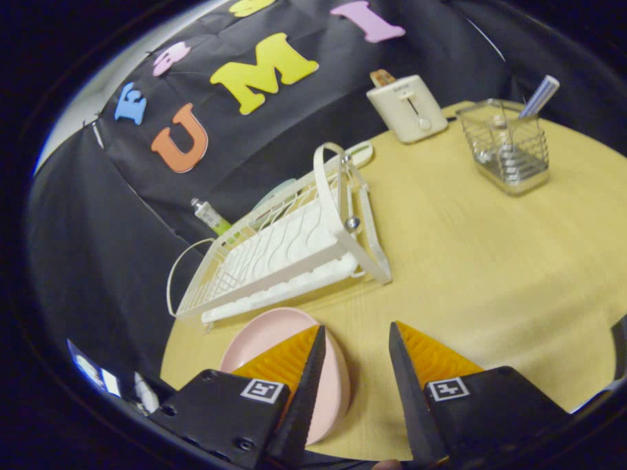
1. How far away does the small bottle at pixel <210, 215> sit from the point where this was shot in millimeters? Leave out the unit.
642
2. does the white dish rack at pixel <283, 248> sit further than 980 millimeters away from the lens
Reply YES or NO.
NO
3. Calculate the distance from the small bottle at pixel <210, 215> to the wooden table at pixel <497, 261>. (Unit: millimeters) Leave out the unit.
703
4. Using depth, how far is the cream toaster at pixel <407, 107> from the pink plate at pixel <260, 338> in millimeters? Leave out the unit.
504
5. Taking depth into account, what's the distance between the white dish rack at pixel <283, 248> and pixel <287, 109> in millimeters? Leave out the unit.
587
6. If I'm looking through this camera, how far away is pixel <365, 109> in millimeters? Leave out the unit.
619
